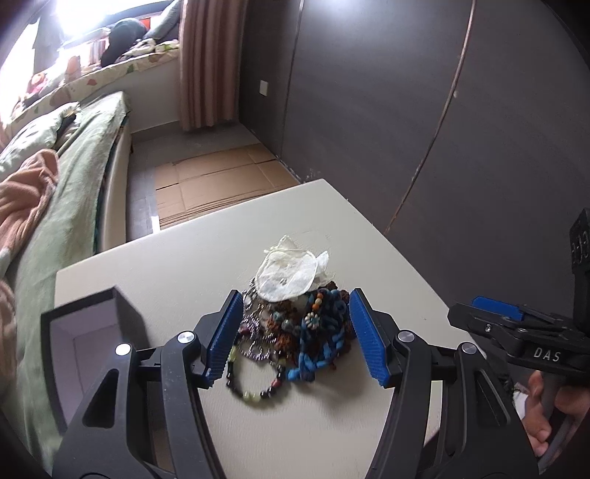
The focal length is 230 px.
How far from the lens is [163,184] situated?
3.319ft

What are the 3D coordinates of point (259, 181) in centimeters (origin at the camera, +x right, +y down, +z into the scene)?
(-17.5, -27.3, 110.0)

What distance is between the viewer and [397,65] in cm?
45.9

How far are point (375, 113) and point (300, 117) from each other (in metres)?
0.44

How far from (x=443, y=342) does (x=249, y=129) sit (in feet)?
5.37

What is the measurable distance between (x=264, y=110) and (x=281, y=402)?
4.583 feet

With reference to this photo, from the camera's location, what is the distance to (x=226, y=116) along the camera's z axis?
1454 mm

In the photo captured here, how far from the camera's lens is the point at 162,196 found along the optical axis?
3.110 feet

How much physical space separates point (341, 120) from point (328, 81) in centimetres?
17.4

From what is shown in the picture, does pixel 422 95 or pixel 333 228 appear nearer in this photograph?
pixel 333 228

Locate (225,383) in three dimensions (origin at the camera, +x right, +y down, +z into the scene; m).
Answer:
(-0.060, 0.127, 0.159)

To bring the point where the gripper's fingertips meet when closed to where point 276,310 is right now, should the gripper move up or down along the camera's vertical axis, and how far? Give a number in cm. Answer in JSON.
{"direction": "down", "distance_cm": 2.7}

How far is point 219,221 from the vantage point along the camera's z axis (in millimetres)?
281

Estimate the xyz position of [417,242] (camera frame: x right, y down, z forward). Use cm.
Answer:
(38.0, 1.9, 62.8)

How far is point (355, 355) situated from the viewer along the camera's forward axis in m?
0.19

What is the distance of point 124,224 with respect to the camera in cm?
66.3

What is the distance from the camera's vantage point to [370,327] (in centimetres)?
8.4

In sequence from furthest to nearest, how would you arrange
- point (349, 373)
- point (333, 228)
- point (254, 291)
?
point (333, 228) → point (254, 291) → point (349, 373)

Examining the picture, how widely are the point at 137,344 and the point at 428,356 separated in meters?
0.20

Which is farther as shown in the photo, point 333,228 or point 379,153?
point 379,153

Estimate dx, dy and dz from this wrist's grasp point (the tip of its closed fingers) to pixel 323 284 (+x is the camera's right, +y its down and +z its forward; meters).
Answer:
(0.027, 0.010, 0.074)

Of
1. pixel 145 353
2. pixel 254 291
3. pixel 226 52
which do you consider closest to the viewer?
pixel 145 353

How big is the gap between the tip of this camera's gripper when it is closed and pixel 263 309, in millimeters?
87

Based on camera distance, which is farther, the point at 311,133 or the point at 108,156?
the point at 311,133

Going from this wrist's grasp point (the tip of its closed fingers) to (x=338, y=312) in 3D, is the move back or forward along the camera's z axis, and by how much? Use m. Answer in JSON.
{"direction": "forward", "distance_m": 0.066}

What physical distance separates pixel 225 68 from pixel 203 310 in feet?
5.20

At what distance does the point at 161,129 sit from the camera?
1.32 meters
